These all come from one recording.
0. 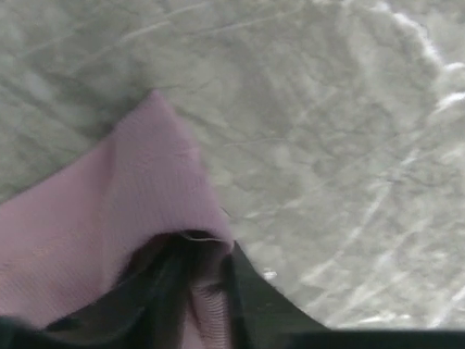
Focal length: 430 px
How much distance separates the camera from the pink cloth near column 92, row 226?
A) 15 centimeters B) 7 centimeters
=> A)
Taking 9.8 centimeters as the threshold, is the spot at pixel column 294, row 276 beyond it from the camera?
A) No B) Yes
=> B)
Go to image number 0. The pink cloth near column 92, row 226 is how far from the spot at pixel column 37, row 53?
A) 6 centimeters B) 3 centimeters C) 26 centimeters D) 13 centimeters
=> A)
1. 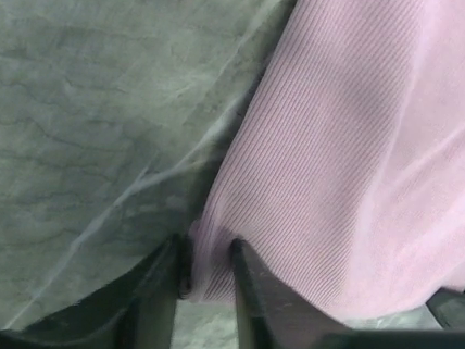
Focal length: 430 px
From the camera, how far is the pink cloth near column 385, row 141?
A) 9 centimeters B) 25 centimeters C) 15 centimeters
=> C)
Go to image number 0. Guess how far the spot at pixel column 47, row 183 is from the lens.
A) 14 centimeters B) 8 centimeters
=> A)
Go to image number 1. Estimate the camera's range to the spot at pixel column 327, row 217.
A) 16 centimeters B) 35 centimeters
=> A)
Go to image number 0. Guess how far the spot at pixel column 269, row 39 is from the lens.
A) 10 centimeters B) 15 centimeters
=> B)
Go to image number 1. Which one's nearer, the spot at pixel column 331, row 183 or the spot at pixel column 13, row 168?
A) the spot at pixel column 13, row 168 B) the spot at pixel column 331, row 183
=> A)
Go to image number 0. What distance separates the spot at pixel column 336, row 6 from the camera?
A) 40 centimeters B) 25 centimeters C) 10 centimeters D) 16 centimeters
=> D)
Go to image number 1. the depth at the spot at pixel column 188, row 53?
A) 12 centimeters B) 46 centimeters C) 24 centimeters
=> A)
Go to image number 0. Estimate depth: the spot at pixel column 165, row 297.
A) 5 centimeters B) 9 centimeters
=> B)
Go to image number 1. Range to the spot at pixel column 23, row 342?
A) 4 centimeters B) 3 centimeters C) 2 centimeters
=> A)
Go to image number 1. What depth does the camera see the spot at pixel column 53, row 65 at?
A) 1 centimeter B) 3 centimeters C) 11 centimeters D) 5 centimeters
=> C)
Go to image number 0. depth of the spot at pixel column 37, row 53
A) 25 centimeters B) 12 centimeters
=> B)
